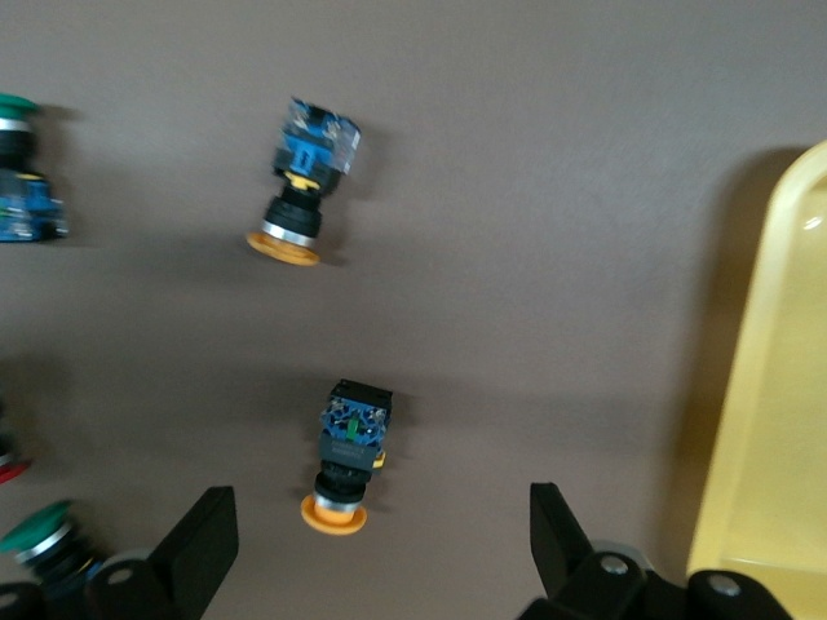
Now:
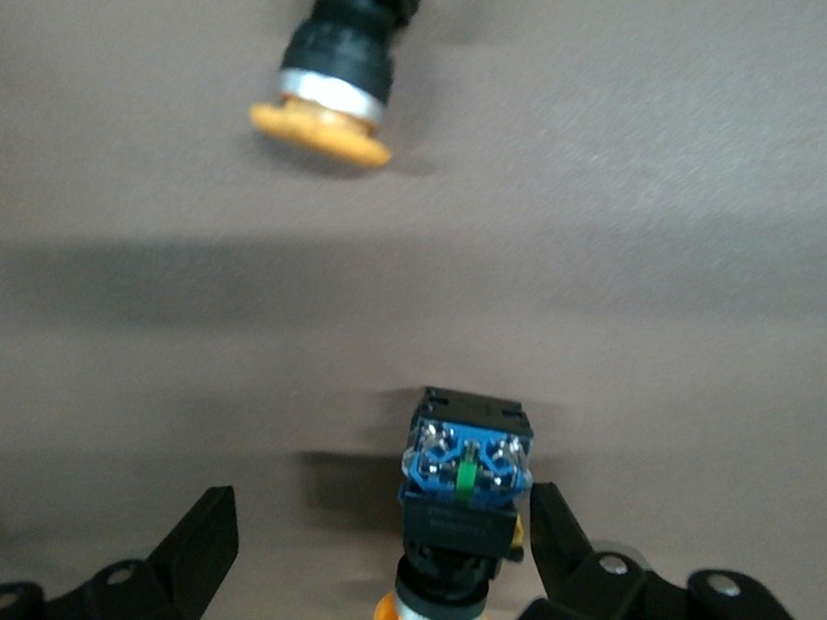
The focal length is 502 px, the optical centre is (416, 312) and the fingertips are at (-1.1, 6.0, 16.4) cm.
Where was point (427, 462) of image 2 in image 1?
[333, 418]
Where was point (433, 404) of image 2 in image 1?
[340, 388]
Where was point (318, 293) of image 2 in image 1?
[282, 321]
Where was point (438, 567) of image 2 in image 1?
[335, 474]
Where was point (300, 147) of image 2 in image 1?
[271, 258]
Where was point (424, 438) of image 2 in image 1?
[332, 405]
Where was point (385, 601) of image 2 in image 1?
[308, 496]
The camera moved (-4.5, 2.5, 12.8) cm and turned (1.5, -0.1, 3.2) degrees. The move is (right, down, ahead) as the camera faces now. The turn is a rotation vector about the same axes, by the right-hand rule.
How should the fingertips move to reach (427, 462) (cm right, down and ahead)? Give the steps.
In image 1: (333, 418)
Lens distortion: small
Corrected for the turn = (333, 418) rotated by (-1.5, 0.1, -3.2) degrees = (340, 436)
Disparity in x = 340 - 427 = -87 px
Pixels from centre = 340 - 416 = -76 px
Depth = (focal length × move right - pixels from centre × move ahead) / disparity = (502 × (-4.5) - (-76) × 12.8) / (-87) = (-2259 - (-972.8)) / (-87) = -1286.2 / (-87) = 14.8 cm
Right of the camera = (x - centre x) × depth / focal length = (427 - 416) × 14.8 / 502 = 0.3 cm
Down from the camera = (y - centre y) × depth / focal length = (462 - 312) × 14.8 / 502 = 4.4 cm
From the fingertips = (right, down, depth) - fingertips = (0.3, 4.4, 14.8) - (-1.1, 6.0, 16.4) = (1.4, -1.6, -1.6) cm
Would the fingertips close on that exact spot? maybe
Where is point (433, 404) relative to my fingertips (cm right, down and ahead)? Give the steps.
In image 1: (340, 388)
Lens distortion: small
Corrected for the turn = (340, 388) rotated by (-1.5, 0.1, -3.2) degrees = (345, 406)
Disparity in x = 345 - 433 = -88 px
Pixels from centre = 345 - 416 = -71 px
Depth = (focal length × move right - pixels from centre × move ahead) / disparity = (502 × (-4.5) - (-71) × 12.8) / (-88) = (-2259 - (-908.8)) / (-88) = -1350.2 / (-88) = 15.3 cm
Right of the camera = (x - centre x) × depth / focal length = (433 - 416) × 15.3 / 502 = 0.5 cm
Down from the camera = (y - centre y) × depth / focal length = (404 - 312) × 15.3 / 502 = 2.8 cm
From the fingertips = (right, down, depth) - fingertips = (0.5, 2.8, 15.3) - (-1.1, 6.0, 16.4) = (1.6, -3.2, -1.1) cm
Would the fingertips close on that exact spot? no
